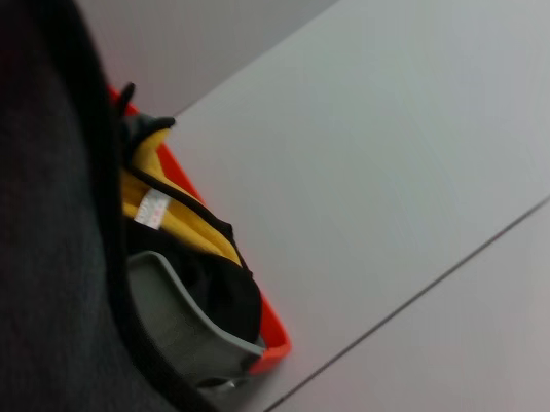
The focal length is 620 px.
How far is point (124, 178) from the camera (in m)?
0.509
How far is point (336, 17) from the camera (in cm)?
80.5
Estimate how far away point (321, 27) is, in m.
0.805
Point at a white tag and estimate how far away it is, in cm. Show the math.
Location: (154, 203)
Endpoints: (146, 224), (159, 191)
Size in the image = √((159 - 146)² + (224 - 191)²) = 35 px
True size ≈ 3.1 cm
Depth = focal length · true size / size in the image = 620 · 3.1 / 35 = 54.9 cm
